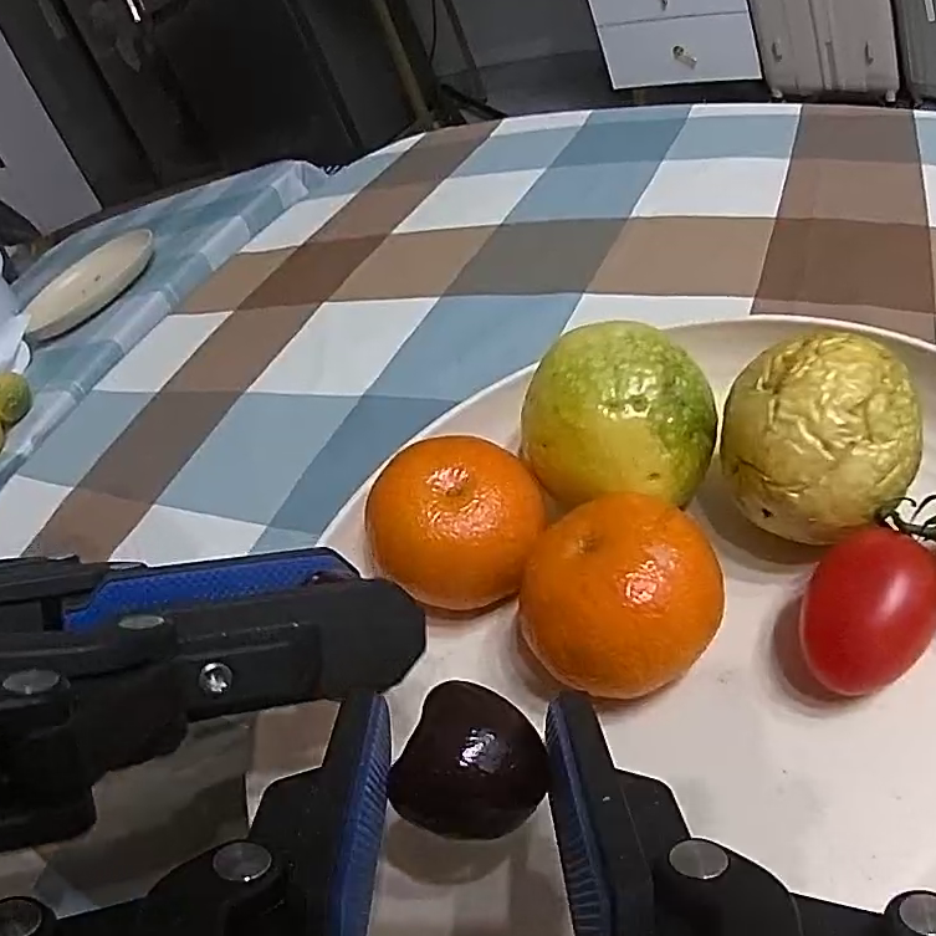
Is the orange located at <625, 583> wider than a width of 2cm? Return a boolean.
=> True
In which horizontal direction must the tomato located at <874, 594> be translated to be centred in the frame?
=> Left.
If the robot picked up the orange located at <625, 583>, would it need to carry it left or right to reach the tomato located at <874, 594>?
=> Right.
